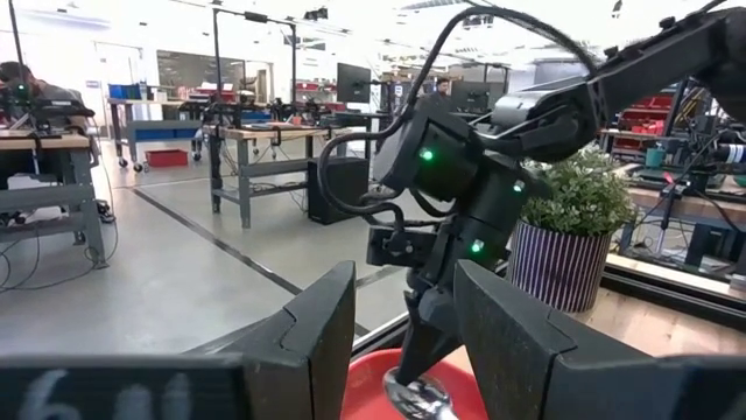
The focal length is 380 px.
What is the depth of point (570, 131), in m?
0.286
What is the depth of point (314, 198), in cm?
344.4
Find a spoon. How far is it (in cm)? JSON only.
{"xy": [421, 400], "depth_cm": 32.5}
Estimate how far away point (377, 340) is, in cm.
43.3
